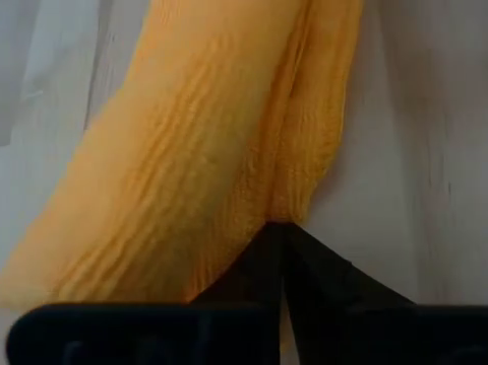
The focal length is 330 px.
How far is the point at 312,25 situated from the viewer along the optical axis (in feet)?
0.362

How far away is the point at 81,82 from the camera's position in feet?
0.452

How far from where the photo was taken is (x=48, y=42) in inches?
5.92

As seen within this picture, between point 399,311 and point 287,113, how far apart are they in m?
0.080

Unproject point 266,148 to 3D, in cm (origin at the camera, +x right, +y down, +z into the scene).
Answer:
(0.7, -1.1, 10.5)

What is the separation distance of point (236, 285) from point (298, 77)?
0.242 feet

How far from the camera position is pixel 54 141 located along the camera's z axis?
0.134 m

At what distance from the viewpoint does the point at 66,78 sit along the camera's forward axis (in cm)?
14.1

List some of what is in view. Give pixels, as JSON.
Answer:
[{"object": "orange towel", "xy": [192, 173]}]

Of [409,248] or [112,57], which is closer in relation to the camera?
[409,248]

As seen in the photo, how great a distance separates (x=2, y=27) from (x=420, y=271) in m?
0.208

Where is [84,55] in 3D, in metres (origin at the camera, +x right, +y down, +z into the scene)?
(-0.067, -0.054, 0.141)

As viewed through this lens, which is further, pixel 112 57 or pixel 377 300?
pixel 112 57

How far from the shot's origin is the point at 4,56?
0.158 m

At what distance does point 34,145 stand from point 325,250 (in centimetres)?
12.4

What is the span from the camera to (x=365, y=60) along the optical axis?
0.105 meters

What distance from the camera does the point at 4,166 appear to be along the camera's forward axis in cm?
13.9

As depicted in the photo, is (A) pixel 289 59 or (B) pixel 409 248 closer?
(B) pixel 409 248
